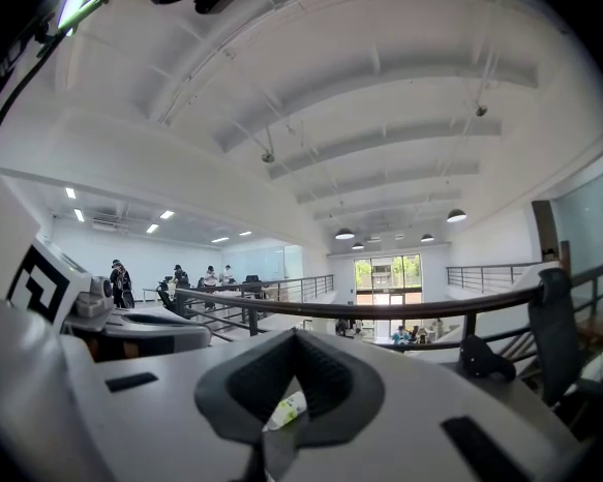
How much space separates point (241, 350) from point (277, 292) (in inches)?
169.18

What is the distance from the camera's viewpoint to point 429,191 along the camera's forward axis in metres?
4.252

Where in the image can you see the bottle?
[288,407]

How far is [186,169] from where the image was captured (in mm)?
2075

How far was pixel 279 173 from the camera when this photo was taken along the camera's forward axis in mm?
3817

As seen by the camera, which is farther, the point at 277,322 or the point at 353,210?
the point at 353,210

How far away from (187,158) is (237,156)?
3.570 feet

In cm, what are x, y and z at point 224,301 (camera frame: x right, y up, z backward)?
(-68.9, -53.9, -125.4)

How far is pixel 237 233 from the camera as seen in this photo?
5740 millimetres

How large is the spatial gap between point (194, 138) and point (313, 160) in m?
2.382

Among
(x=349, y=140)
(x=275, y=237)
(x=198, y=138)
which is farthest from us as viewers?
(x=275, y=237)

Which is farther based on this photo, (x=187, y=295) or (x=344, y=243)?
(x=344, y=243)

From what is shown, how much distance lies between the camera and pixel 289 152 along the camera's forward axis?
3264mm

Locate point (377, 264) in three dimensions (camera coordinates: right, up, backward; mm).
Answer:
(3259, -973, -6323)

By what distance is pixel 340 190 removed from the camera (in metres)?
4.635

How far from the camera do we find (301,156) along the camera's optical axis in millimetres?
3468

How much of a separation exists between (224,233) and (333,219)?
4.385m

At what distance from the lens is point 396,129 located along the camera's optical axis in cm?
257.7
